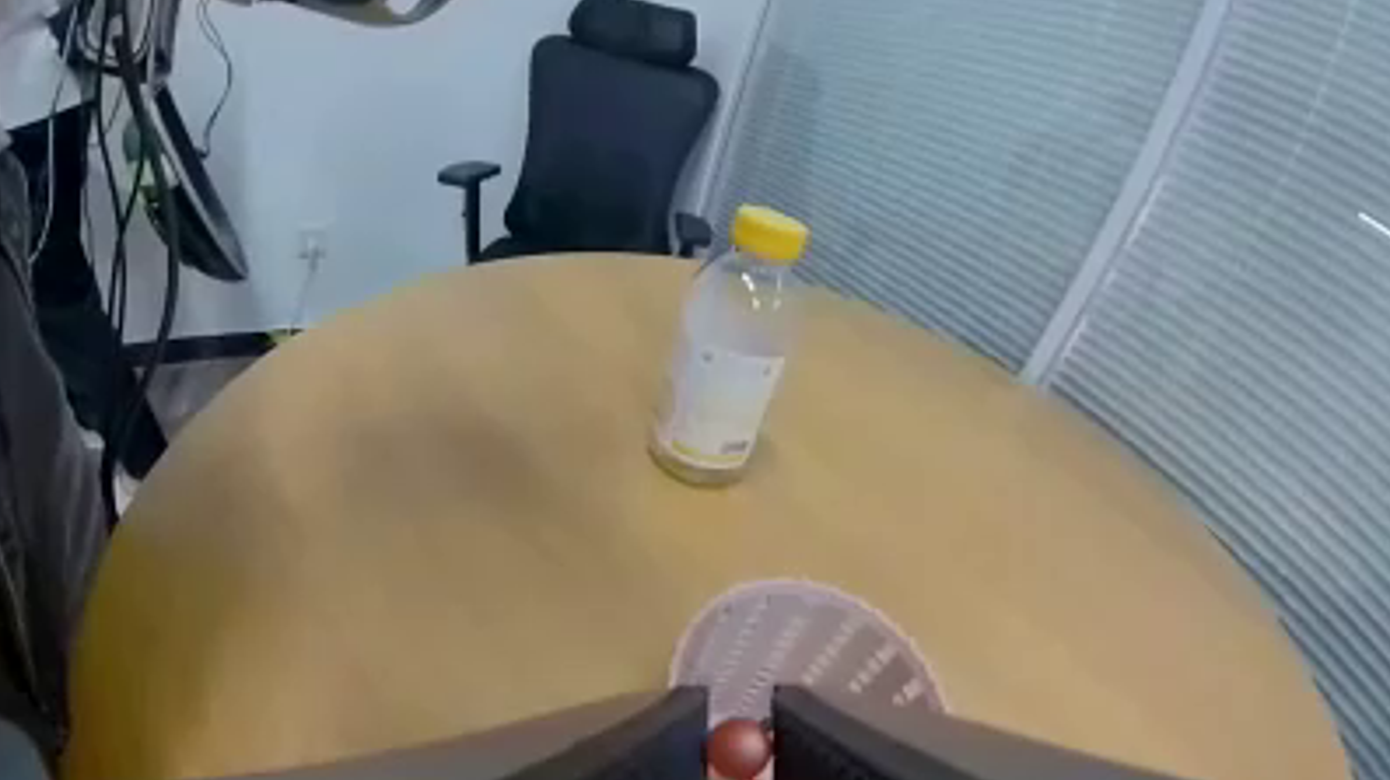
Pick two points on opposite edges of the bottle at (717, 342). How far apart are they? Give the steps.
Actual size: about 6.3 cm
Opposite edges: (680, 333), (785, 360)
Apparent size = sqrt((785 - 680)^2 + (360 - 333)^2) = 108 px
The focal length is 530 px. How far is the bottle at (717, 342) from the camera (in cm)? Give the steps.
Distance from the camera = focal length * actual size / apparent size = 530 * 6.3 / 108 = 30.9 cm
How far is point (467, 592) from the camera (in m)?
0.235
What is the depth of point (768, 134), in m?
1.293
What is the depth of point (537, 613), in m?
0.240
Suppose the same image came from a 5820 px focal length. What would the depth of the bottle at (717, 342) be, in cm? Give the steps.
Distance from the camera = focal length * actual size / apparent size = 5820 * 6.3 / 108 = 339.5 cm
